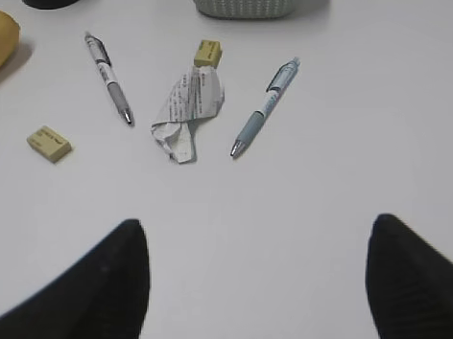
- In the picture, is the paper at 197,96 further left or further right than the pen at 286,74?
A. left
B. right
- A
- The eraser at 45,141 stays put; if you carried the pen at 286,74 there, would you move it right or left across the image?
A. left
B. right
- A
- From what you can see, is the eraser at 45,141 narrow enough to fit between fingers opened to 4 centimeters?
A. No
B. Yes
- B
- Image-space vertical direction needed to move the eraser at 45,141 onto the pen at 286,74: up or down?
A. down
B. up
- B
